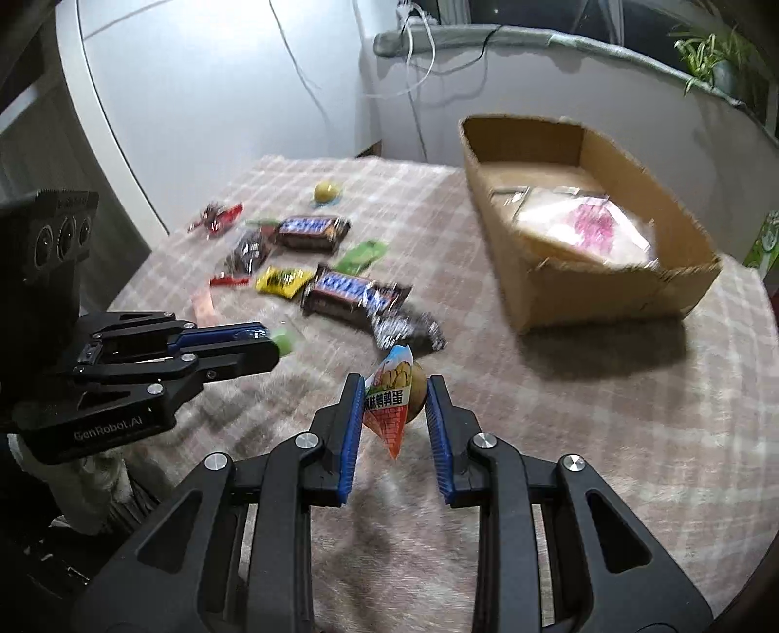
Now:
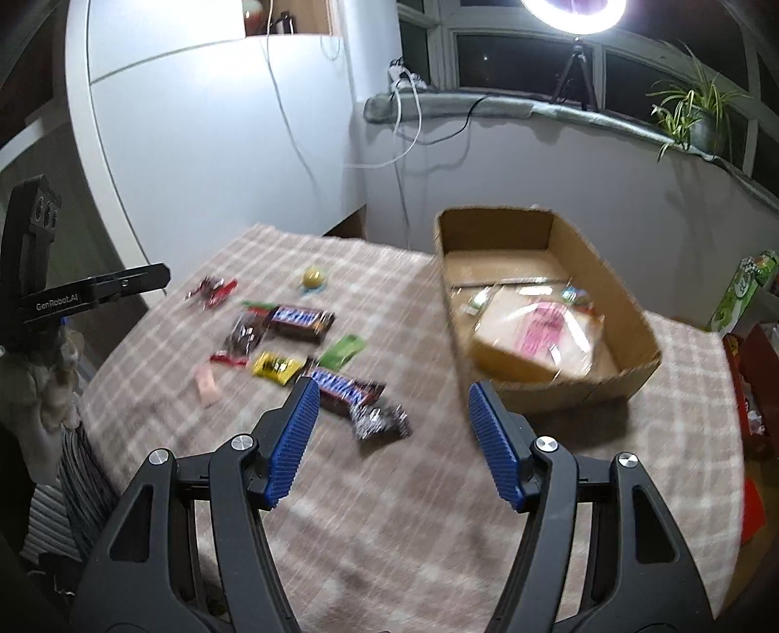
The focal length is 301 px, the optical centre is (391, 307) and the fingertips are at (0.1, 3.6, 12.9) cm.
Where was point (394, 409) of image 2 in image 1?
[423, 316]
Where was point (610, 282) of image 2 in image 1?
[654, 189]
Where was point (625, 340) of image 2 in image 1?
[677, 246]
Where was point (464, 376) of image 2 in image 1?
[510, 272]
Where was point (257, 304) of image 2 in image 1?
[263, 221]
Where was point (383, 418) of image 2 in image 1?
[410, 324]
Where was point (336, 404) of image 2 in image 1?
[352, 311]
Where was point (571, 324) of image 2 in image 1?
[621, 222]
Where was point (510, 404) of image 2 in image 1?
[569, 298]
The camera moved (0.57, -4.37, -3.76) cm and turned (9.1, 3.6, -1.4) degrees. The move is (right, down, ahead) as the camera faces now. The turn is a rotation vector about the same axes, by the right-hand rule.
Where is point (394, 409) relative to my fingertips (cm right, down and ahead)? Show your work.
Match in image 1: (423, 316)
Lens distortion: too large to triangulate
Depth by eye ≈ 22.5 cm
Right of the camera ≈ 0.2 cm
Down from the camera ≈ 8.0 cm
From the fingertips = (right, down, depth) - fingertips = (0.2, 8.0, 22.5) - (0.1, 3.6, 12.9) = (0.1, 4.4, 9.6) cm
Would closing now pinch that exact spot? no
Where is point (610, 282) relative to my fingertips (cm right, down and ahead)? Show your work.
Match in image 1: (654, 189)
Lens distortion: too large to triangulate
Depth by eye ≈ 23.8 cm
Right of the camera ≈ 21.5 cm
Down from the camera ≈ -2.5 cm
From the fingertips = (right, down, depth) - fingertips = (21.5, -2.5, 23.8) - (0.1, 3.6, 12.9) = (21.4, -6.1, 10.9) cm
Would closing now pinch that exact spot? no
